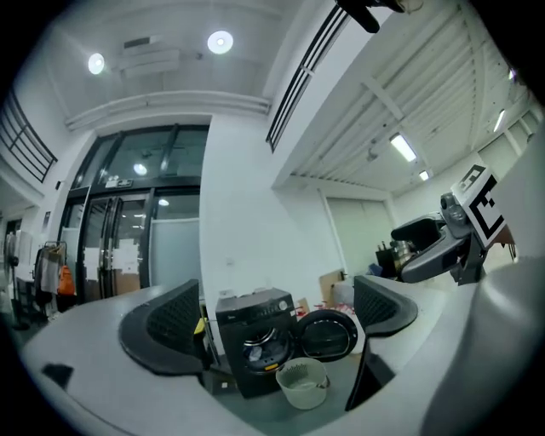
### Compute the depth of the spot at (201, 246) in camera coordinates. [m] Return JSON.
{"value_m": 1.52}

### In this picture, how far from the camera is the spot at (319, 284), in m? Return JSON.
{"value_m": 1.91}

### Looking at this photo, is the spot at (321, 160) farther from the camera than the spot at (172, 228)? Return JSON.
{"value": true}

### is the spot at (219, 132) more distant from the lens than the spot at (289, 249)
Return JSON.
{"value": true}

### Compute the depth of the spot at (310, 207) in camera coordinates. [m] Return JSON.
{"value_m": 2.46}

